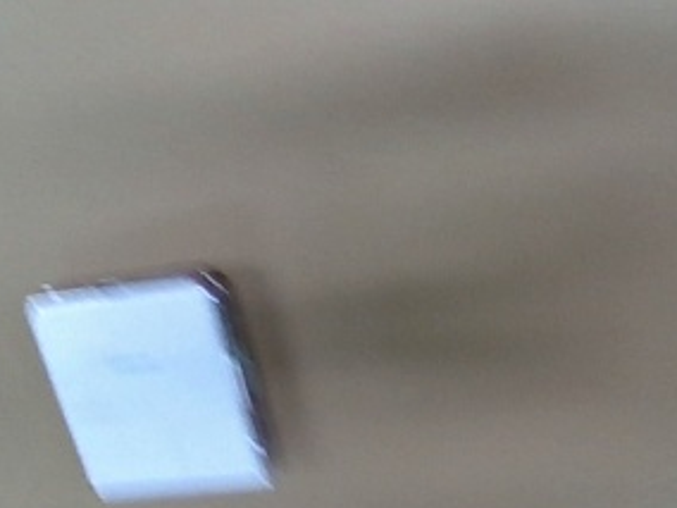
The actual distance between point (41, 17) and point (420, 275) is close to 0.16 m.
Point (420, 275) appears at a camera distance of 0.33 m.
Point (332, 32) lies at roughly 0.30 m from the camera.
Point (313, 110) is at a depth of 0.31 m.
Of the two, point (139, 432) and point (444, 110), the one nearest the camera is point (444, 110).
